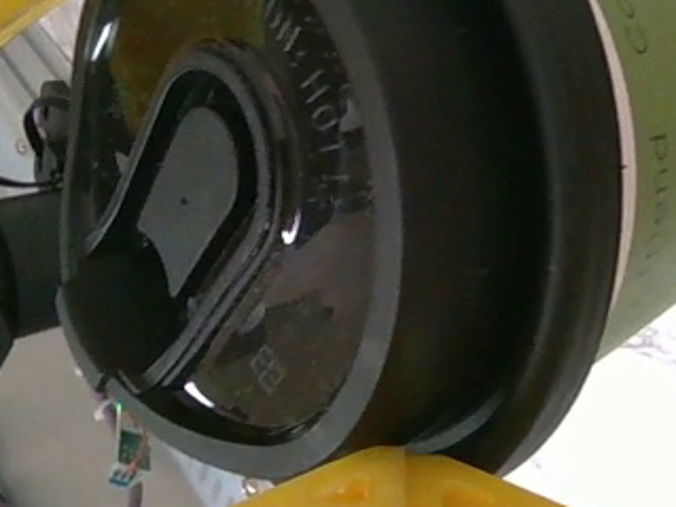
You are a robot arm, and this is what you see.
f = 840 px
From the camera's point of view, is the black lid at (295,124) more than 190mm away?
Nope
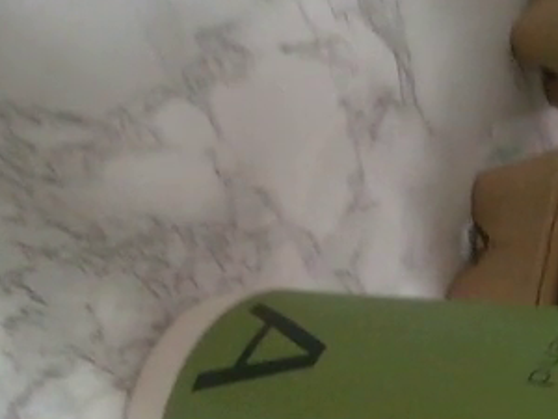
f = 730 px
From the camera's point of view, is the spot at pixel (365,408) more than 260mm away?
Nope
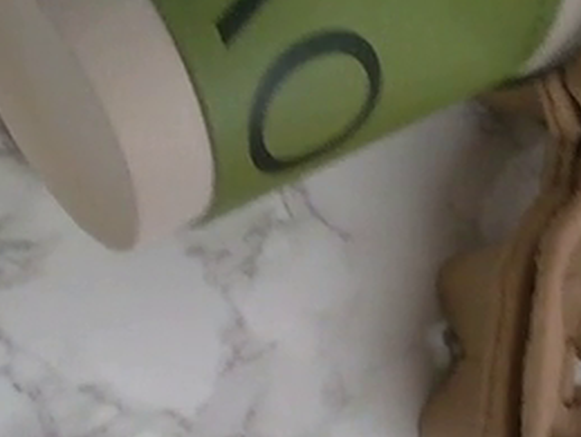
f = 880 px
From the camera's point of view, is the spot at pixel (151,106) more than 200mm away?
Nope
